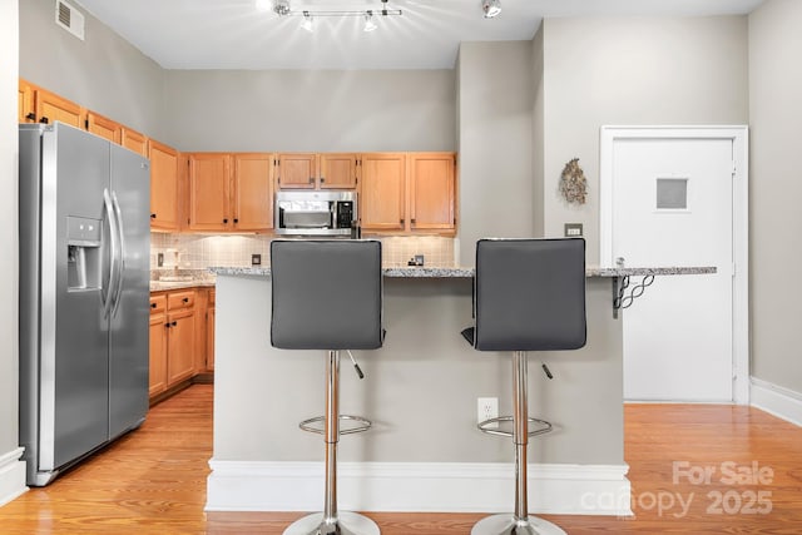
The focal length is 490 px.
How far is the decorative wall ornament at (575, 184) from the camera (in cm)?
382.0
